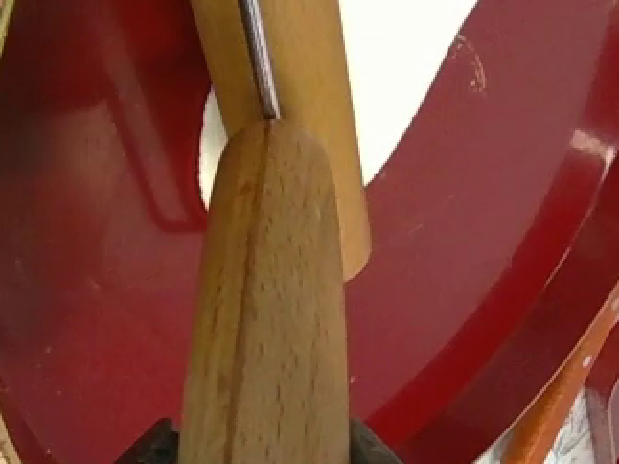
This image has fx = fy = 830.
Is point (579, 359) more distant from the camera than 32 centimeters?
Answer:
Yes.
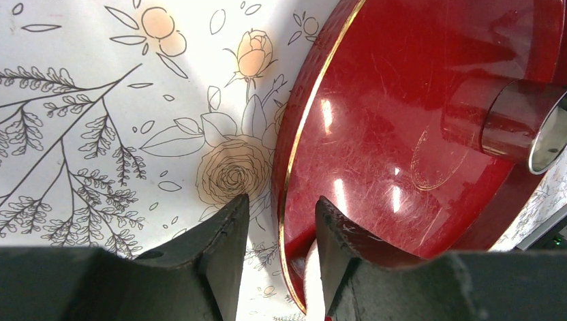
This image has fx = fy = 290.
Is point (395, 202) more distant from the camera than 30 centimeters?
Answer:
No.
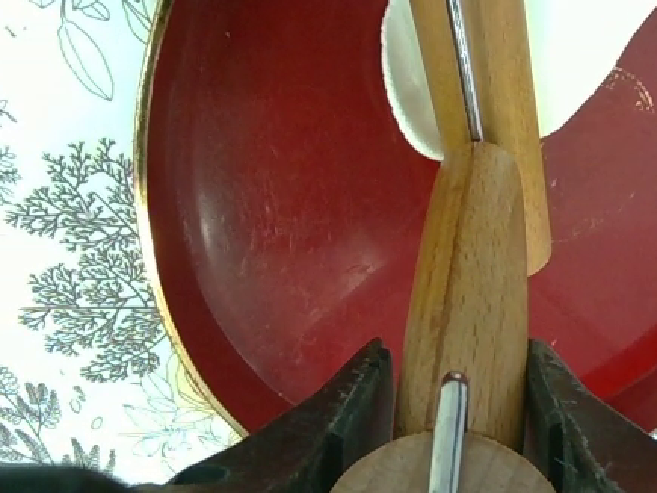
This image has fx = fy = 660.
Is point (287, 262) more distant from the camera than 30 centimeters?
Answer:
No.
